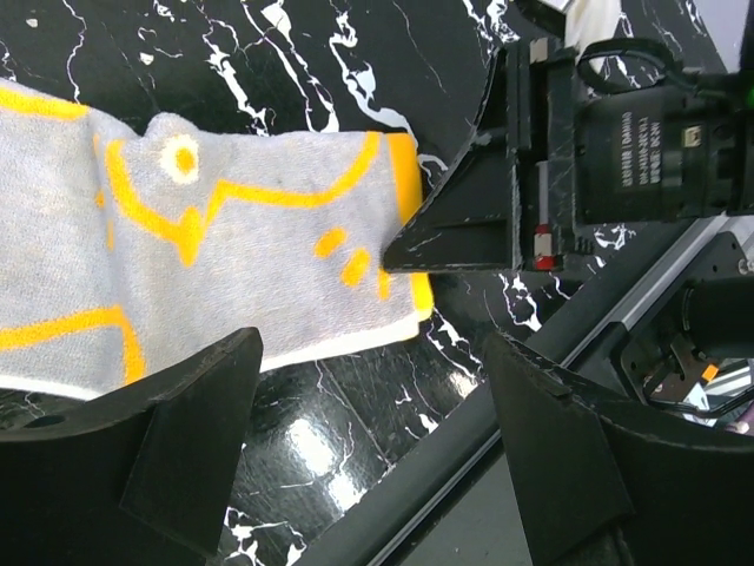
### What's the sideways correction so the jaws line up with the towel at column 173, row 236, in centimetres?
Left 9.6 centimetres.

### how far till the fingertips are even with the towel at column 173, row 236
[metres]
0.077 metres.

